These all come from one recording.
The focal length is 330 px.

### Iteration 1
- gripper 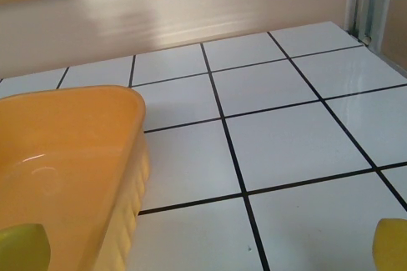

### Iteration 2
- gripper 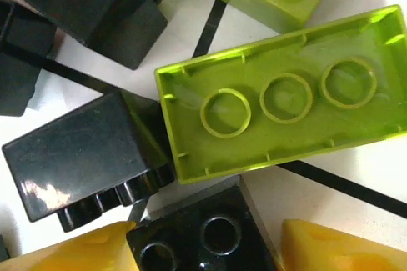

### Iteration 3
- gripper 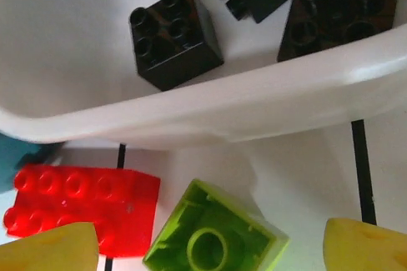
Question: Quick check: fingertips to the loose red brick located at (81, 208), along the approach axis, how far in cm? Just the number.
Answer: 2.9

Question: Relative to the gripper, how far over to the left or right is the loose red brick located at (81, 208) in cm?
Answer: left: 4.8

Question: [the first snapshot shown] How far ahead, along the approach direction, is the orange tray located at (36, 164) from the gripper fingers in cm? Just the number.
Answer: 17.6

